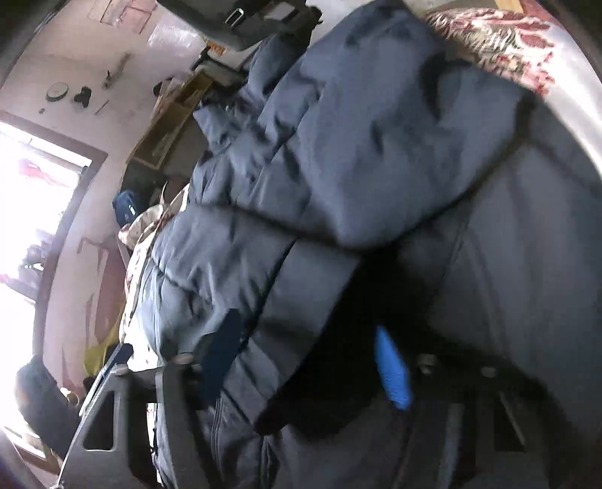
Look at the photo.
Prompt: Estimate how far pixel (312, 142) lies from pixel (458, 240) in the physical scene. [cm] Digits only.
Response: 10.1

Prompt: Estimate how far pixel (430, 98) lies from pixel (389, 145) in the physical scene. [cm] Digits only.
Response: 3.6

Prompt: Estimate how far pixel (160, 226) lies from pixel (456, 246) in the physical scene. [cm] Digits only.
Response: 63.0

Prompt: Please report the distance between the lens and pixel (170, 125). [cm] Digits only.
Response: 92.7

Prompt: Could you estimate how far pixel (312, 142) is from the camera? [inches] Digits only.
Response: 5.2

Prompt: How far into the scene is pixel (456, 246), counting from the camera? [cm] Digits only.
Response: 7.5

